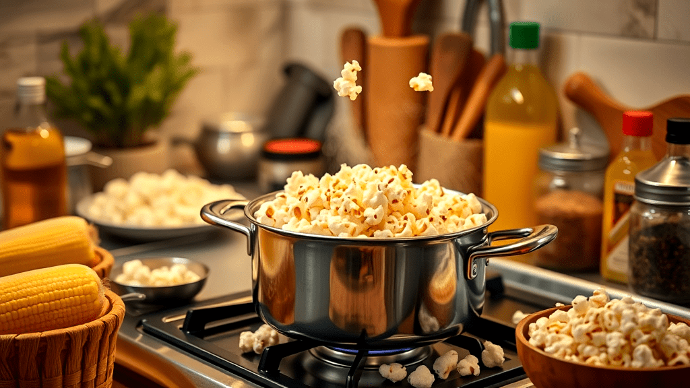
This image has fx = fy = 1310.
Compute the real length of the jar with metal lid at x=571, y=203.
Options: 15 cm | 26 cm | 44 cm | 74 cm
15 cm
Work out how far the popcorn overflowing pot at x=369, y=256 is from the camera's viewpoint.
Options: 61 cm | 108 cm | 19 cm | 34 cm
108 cm
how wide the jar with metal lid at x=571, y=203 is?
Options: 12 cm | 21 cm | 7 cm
7 cm
